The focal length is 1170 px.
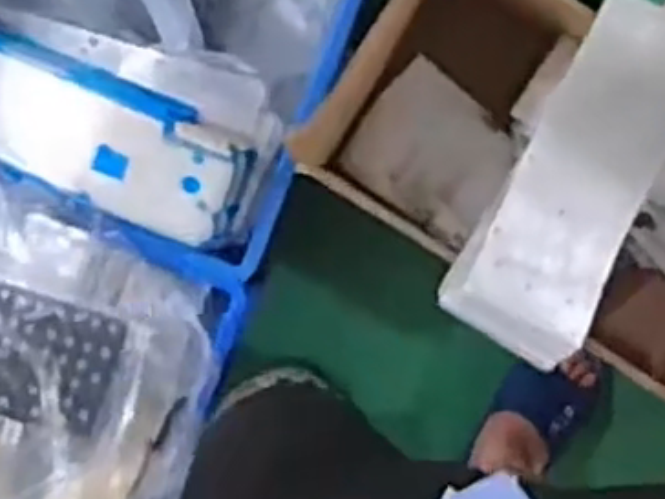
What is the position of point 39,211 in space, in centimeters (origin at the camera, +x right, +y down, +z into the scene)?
(-31.1, -4.1, 124.5)

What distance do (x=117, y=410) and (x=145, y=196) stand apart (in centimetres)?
22.5

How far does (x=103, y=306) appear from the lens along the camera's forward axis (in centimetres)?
125.3

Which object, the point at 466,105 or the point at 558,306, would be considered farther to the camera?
the point at 466,105

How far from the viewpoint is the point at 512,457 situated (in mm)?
1402

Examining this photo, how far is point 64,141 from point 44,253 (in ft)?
0.394

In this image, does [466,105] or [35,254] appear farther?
[466,105]

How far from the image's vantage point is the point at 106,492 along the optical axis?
123.7 cm

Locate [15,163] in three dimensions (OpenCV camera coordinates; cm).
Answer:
(-34.0, -9.2, 125.4)

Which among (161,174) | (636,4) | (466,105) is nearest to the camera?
(636,4)

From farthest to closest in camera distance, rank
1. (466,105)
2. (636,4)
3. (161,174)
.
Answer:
1. (466,105)
2. (161,174)
3. (636,4)

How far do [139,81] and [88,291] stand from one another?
0.234 meters

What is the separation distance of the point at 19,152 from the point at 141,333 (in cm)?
23.8

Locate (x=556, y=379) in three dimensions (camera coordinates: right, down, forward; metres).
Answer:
(0.284, 0.164, 1.496)

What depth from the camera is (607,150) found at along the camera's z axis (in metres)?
1.150

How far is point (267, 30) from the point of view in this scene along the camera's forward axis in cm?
147.6

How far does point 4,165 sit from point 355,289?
0.474 m

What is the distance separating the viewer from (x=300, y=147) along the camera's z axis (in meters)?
1.436

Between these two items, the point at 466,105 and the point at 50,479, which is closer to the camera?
the point at 50,479

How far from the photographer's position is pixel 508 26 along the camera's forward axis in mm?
1457

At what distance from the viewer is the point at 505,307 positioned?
1.158 meters

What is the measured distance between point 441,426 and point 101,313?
1.580 feet

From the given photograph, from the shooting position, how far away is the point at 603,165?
3.779 feet
